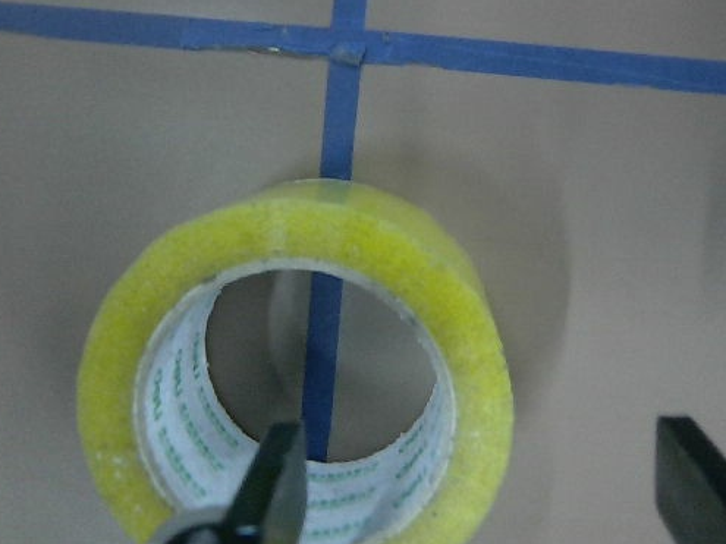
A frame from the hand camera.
Prompt: how much sideways and how much vertical for the gripper to target the tape at (165,449)
I need it in cm. No need to be exact.
Response: Left by 8 cm, down by 1 cm

Prompt: How far into the scene is the tape at (165,449), counting from the camera? I need it in cm. No need to be exact.
Response: 18 cm

